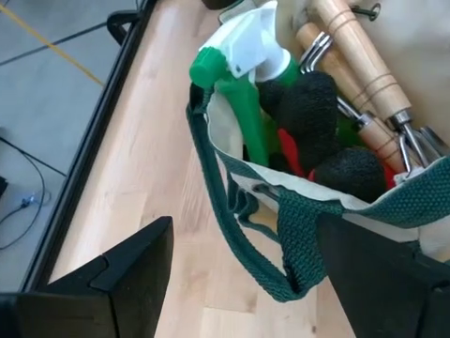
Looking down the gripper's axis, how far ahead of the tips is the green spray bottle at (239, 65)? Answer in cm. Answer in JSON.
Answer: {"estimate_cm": 7.0}
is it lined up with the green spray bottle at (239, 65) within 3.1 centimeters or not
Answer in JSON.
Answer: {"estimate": false}
